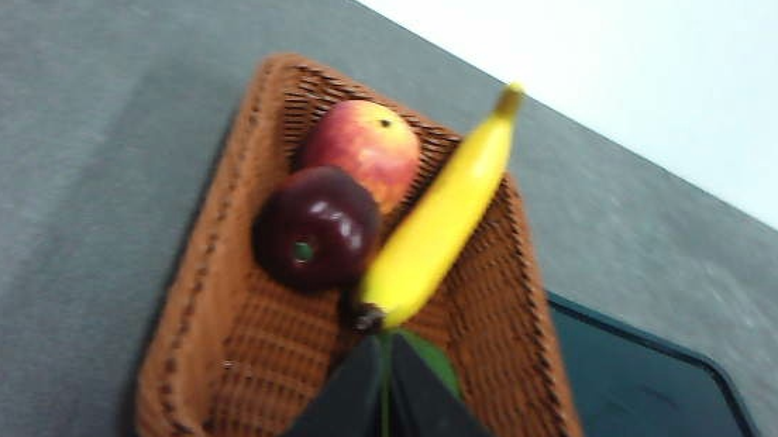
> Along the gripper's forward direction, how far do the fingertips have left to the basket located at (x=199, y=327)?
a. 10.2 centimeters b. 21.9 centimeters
a
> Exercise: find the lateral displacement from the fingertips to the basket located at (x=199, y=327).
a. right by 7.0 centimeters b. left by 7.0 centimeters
b
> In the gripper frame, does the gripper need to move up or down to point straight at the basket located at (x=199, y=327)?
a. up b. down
b
